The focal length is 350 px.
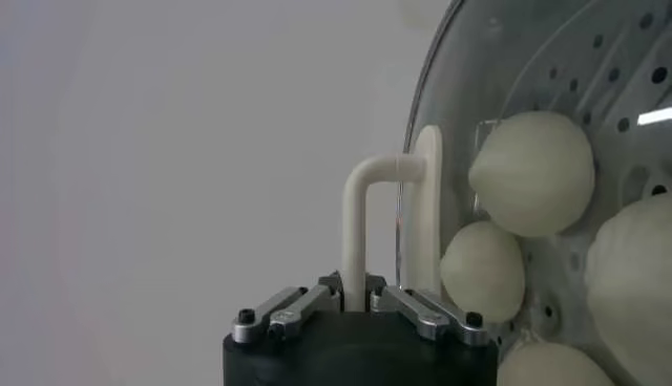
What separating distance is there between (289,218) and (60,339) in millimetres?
365

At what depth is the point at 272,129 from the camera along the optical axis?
51.7cm

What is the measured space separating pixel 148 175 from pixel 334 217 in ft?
0.918

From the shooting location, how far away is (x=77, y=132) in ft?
1.645

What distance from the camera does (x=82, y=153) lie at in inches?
19.69

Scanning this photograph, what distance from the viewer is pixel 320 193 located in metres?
0.517

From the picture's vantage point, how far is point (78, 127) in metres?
0.502

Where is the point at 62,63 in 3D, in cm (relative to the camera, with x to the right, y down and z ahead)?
(-40.7, -19.3, 50.5)

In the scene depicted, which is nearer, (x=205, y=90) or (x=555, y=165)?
(x=555, y=165)

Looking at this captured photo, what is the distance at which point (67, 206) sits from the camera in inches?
19.50

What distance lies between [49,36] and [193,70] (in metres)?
0.215

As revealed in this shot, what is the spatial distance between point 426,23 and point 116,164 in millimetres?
514

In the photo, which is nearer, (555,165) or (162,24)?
(555,165)

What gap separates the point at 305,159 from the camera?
0.518m

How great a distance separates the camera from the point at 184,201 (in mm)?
504

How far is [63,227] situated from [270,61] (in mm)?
386

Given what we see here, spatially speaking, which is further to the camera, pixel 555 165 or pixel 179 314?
pixel 179 314

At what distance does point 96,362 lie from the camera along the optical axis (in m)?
0.485

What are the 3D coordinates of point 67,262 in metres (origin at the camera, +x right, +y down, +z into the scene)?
(-0.388, 0.098, 0.491)

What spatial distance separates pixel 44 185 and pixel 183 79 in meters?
0.251

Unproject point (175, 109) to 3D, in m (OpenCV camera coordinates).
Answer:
(-0.241, -0.126, 0.511)
